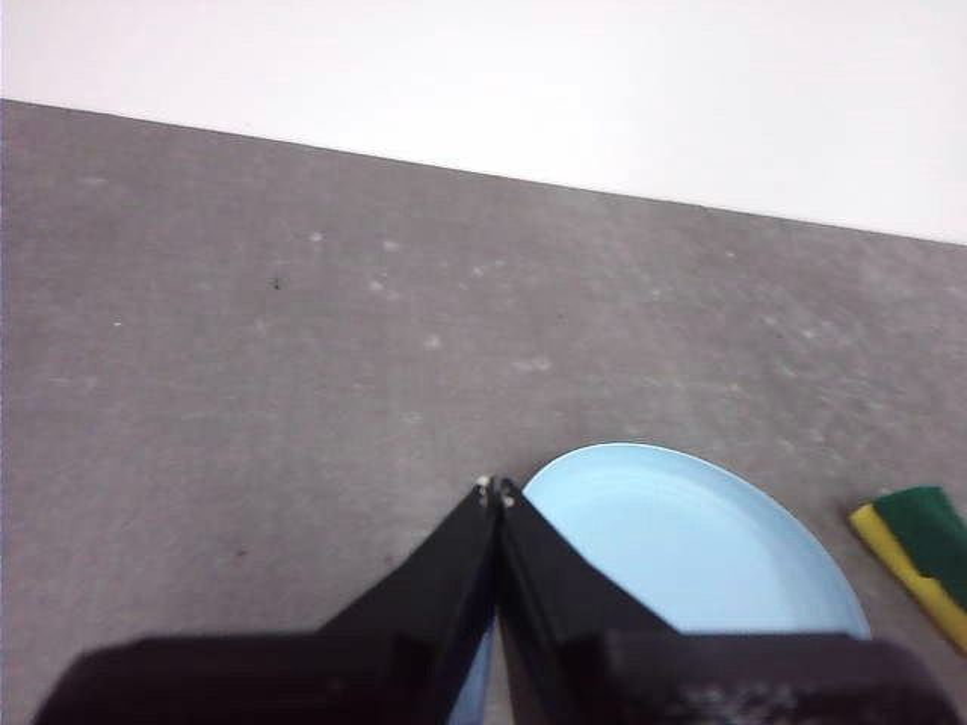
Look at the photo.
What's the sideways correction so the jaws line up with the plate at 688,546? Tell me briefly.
About 117 mm right, I think.
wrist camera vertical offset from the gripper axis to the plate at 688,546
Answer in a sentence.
Go 177 mm down.
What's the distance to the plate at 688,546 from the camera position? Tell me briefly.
416 mm from the camera.
